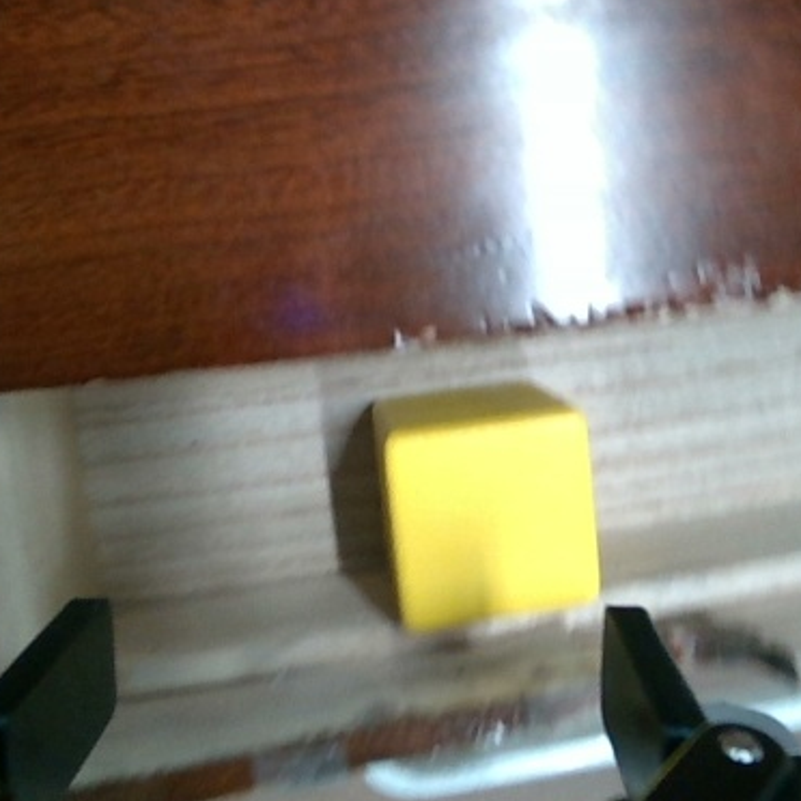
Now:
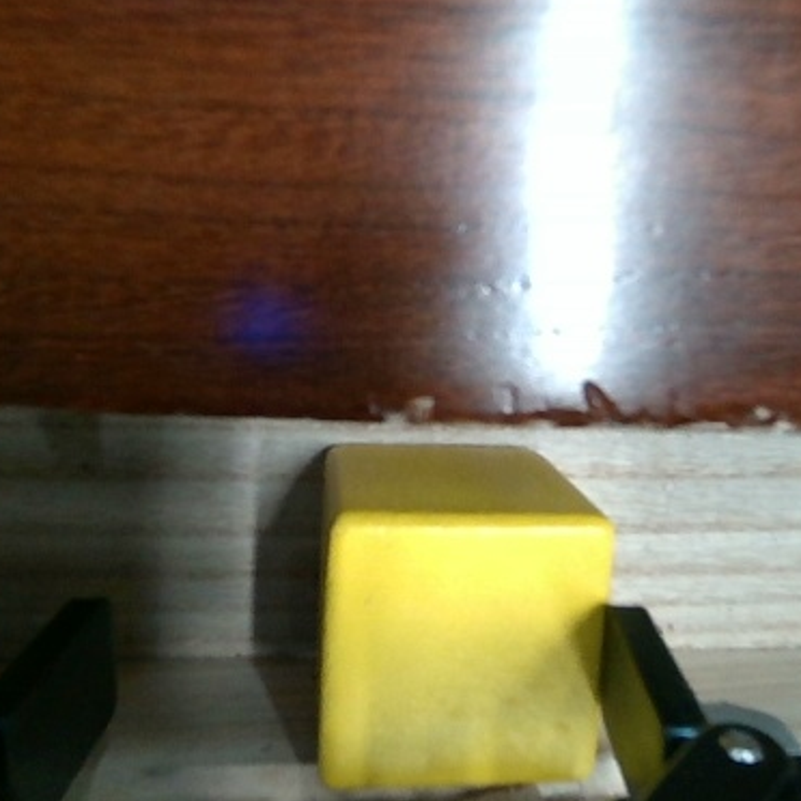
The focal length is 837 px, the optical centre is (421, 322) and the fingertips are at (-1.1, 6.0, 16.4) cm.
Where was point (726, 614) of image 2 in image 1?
[701, 487]
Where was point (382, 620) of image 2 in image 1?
[429, 504]
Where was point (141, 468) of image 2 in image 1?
[235, 439]
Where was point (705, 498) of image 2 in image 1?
[668, 398]
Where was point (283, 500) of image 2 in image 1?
[344, 447]
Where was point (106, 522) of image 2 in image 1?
[216, 483]
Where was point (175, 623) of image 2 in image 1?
[279, 552]
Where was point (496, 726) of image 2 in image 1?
[524, 570]
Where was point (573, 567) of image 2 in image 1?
[563, 448]
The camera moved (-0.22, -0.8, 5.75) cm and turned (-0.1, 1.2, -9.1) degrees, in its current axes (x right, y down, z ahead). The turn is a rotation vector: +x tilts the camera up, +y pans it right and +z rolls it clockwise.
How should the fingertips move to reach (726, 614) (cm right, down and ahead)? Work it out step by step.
In image 1: (701, 487)
Lens distortion: small
Without the rotation = (701, 487) rotated by (0.1, -1.2, 9.1) degrees = (652, 525)
Disparity in y = 525 − 614 = -89 px
Pixels from centre = 525 − 322 = 203 px
Depth = (focal length × move down − pixels from centre × move ahead) ÷ disparity = (837 × (-0.8) − 203 × 5.75) ÷ (-89) = (-669.6 − 1167.25) ÷ (-89) = -1836.85 ÷ (-89) = 20.6 cm
Right of the camera = (x − centre x) × depth ÷ focal length = (726 − 421) × 20.6 ÷ 837 = 7.5 cm
Down from the camera = (y − centre y) × depth ÷ focal length = (614 − 322) × 20.6 ÷ 837 = 7.2 cm
From the fingertips = (right, down, depth) − fingertips = (7.5, 7.2, 20.6) − (-1.1, 6.0, 16.4) = (8.6, 1.2, 4.2) cm
If I closed now, would that point be between the fingertips? no
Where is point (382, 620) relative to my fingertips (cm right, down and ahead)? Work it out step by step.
In image 1: (429, 504)
Lens distortion: small
Without the rotation = (429, 504) rotated by (0.1, -1.2, 9.1) degrees = (383, 500)
Disparity in y = 500 − 620 = -120 px
Pixels from centre = 500 − 322 = 178 px
Depth = (focal length × move down − pixels from centre × move ahead) ÷ disparity = (837 × (-0.8) − 178 × 5.75) ÷ (-120) = (-669.6 − 1023.5) ÷ (-120) = -1693.1 ÷ (-120) = 14.1 cm
Right of the camera = (x − centre x) × depth ÷ focal length = (382 − 421) × 14.1 ÷ 837 = -0.7 cm
Down from the camera = (y − centre y) × depth ÷ focal length = (620 − 322) × 14.1 ÷ 837 = 5.0 cm
From the fingertips = (right, down, depth) − fingertips = (-0.7, 5.0, 14.1) − (-1.1, 6.0, 16.4) = (0.4, -1.0, -2.3) cm
If I closed now, would that point be between the fingertips? maybe
